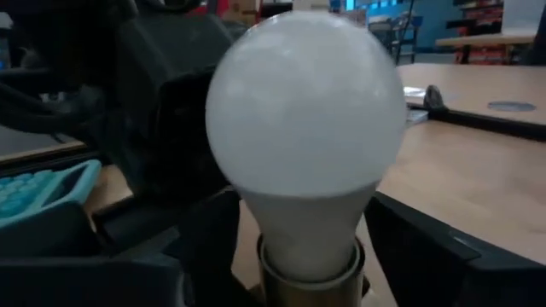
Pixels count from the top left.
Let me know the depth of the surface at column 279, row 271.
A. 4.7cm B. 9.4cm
B

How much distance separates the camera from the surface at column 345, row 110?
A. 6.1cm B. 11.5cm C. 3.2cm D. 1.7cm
A

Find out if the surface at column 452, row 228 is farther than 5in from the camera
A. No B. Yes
A

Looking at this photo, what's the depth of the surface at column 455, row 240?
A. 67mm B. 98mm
A

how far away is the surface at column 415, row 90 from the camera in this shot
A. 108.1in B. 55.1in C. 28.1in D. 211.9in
C

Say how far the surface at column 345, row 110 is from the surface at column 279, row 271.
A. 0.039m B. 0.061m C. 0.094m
B

